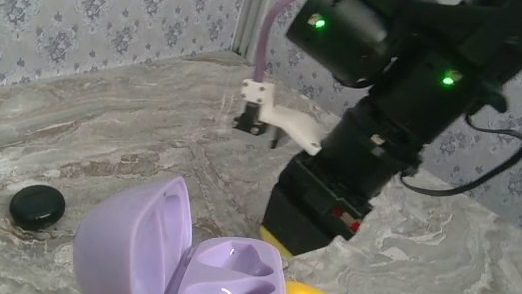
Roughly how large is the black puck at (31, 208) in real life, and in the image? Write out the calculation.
True size ≈ 4.9 cm
Opposite edges: (12, 219), (61, 194)
Apparent size = √((61 - 12)² + (219 - 194)²) = 55 px
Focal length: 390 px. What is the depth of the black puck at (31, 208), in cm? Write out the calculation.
Depth = focal length × true size / apparent size = 390 × 4.9 / 55 = 34.7 cm
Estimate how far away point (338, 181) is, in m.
0.278
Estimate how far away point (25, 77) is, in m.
0.591
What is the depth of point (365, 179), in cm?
27.1
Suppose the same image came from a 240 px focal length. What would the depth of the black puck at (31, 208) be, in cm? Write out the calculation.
Depth = focal length × true size / apparent size = 240 × 4.9 / 55 = 21.4 cm
